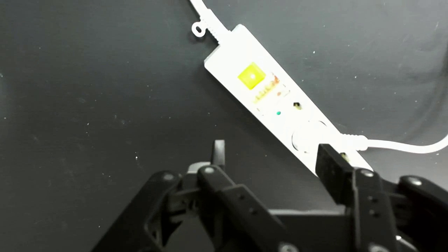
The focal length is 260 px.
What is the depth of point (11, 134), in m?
0.286
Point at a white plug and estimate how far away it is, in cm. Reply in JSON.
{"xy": [354, 141], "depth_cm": 26.5}
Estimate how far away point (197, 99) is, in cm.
28.2
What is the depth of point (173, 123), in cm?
29.1
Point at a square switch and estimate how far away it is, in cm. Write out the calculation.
Position in the image: (252, 75)
Endpoints: (244, 84), (260, 68)
Size in pixels = √((260 − 244)² + (84 − 68)²) = 23 px
Real size ≈ 2.3 cm
Depth = focal length × real size / size in pixels = 260 × 2.3 / 23 = 26.0 cm
